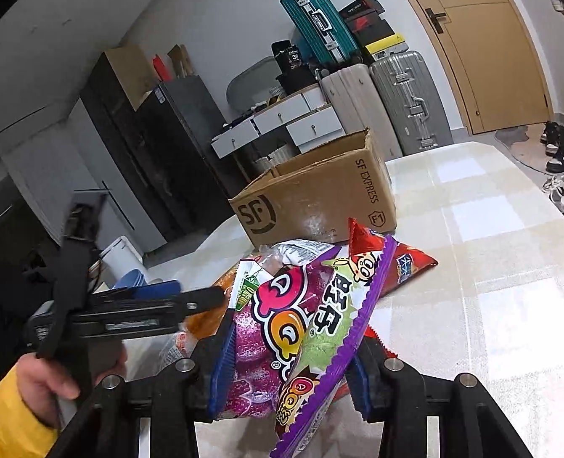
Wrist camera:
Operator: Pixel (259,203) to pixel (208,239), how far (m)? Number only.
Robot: 0.41
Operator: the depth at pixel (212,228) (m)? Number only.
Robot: 2.73
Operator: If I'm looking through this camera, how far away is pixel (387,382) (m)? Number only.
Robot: 0.06
